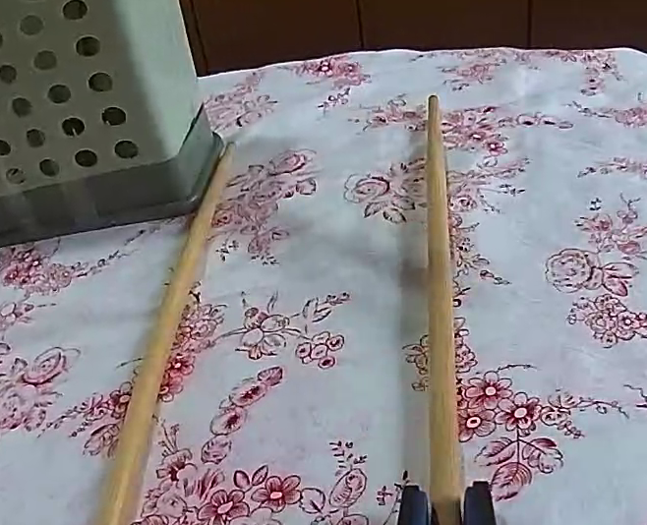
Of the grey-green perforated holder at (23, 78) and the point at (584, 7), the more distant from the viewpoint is the point at (584, 7).
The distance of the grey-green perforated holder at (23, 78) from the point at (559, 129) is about 8.3 in.
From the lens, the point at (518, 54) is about 11.4 in away.
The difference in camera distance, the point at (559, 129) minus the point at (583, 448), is 4.4 in.
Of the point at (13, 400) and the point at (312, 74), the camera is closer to the point at (13, 400).
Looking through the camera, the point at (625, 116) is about 9.4 in away.
